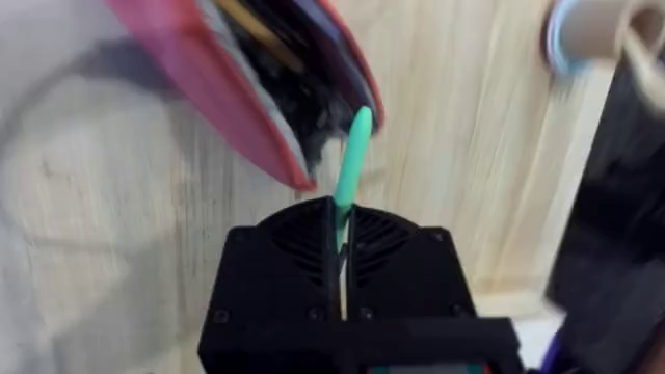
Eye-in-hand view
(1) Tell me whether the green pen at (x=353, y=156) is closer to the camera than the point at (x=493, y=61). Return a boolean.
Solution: True
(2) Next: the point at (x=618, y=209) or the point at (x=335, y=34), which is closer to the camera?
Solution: From the camera's viewpoint, the closer of the point at (x=618, y=209) and the point at (x=335, y=34) is the point at (x=335, y=34).
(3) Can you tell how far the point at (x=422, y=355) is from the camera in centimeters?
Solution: The point at (x=422, y=355) is at a depth of 10.3 cm.
